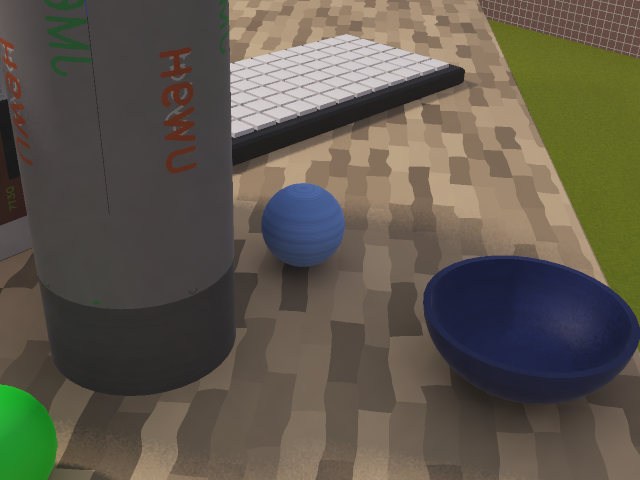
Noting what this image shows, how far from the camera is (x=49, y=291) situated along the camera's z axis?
0.286m

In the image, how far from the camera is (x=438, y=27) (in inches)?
31.07

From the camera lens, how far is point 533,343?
0.327 meters

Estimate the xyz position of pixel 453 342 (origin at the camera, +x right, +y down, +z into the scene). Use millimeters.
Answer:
(49, 37, 284)

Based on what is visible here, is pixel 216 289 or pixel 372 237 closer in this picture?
pixel 216 289

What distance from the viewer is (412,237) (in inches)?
16.18

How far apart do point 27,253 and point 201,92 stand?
17.5cm

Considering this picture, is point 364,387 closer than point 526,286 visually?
Yes

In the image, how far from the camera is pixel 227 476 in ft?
0.864

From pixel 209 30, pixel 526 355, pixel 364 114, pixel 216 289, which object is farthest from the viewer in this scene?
pixel 364 114

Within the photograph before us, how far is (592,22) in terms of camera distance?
11.667ft

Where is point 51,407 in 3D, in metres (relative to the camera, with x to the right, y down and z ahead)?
(-0.099, 0.062, 0.290)

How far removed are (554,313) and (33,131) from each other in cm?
22.0

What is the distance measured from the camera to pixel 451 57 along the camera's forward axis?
69.9 cm

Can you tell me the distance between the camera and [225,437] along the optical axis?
0.279 meters

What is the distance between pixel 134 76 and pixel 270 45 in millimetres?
492

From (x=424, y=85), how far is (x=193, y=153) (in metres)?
0.367
